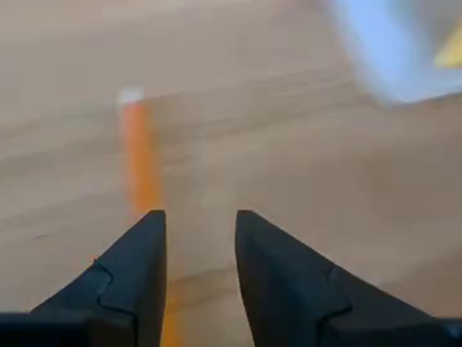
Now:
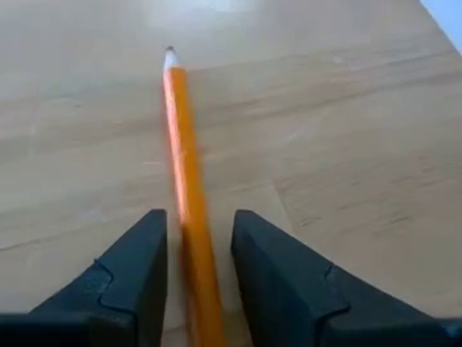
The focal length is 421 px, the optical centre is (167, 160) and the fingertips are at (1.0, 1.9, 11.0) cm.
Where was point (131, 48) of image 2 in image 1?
[123, 74]
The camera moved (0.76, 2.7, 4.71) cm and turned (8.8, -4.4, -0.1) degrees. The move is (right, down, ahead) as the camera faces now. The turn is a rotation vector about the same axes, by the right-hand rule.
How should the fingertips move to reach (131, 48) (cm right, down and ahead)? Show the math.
In image 1: (123, 74)
Lens distortion: small
With the camera's turn undone = (123, 74) rotated by (-8.8, 4.4, 0.1) degrees = (156, 140)
Disparity in y = 140 − 48 = 92 px
Pixels from centre = 140 − 160 = -20 px
Depth = (focal length × move down − pixels from centre × move ahead) / disparity = (421 × 2.7 − (-20) × 4.71) / 92 = (1136.7 − (-94.2)) / 92 = 1230.9 / 92 = 13.4 cm
Right of the camera = (x − centre x) × depth / focal length = (131 − 167) × 13.4 / 421 = -1.1 cm
Down from the camera = (y − centre y) × depth / focal length = (48 − 160) × 13.4 / 421 = -3.6 cm
Offset = (right, down, depth) − fingertips = (-1.1, -3.6, 13.4) − (1.0, 1.9, 11.0) = (-2.1, -5.5, 2.4) cm
If I closed now, would that point be between the fingertips? no
